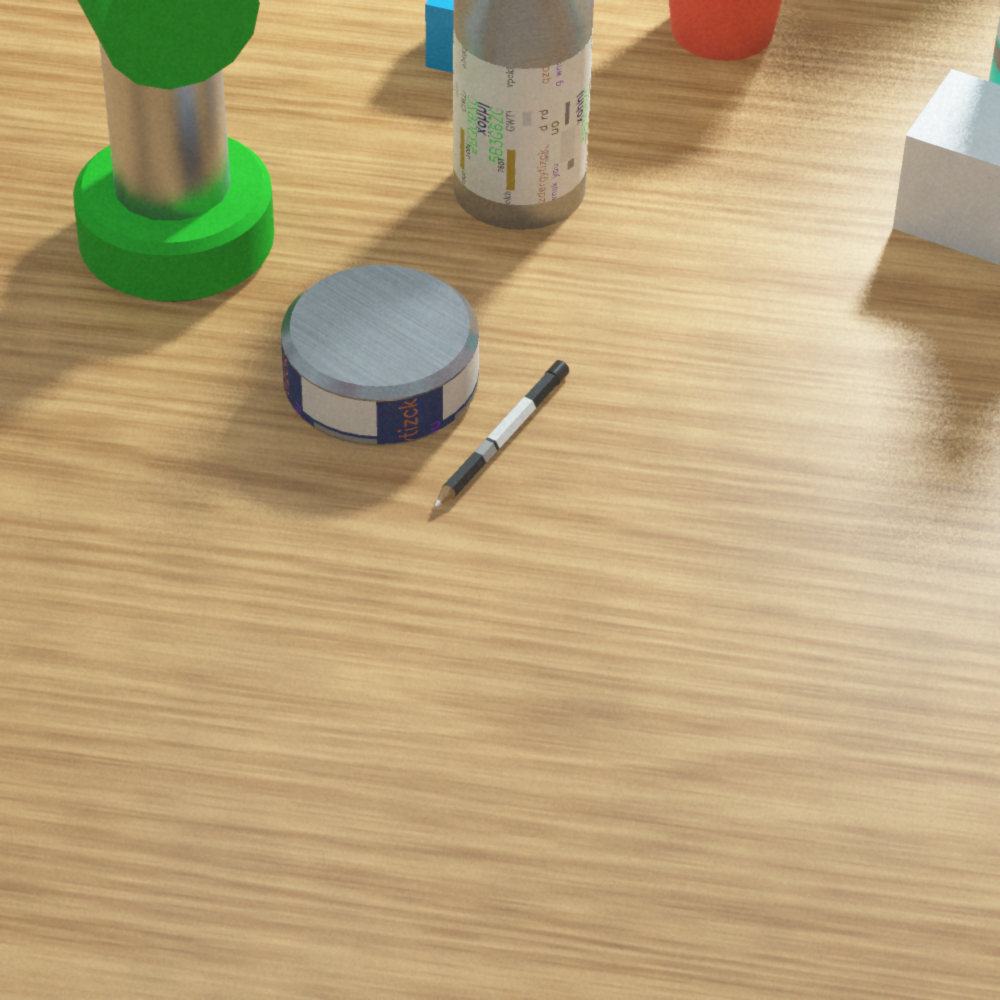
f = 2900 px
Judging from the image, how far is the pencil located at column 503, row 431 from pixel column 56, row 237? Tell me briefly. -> 0.24 m or so.
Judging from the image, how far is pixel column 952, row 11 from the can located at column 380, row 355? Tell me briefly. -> 0.41 m or so.
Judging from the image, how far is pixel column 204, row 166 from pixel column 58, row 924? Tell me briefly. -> 0.37 m or so.
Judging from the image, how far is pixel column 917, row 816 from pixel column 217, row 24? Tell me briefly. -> 0.43 m or so.
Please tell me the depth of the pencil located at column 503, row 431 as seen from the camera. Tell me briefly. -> 1.24 m.
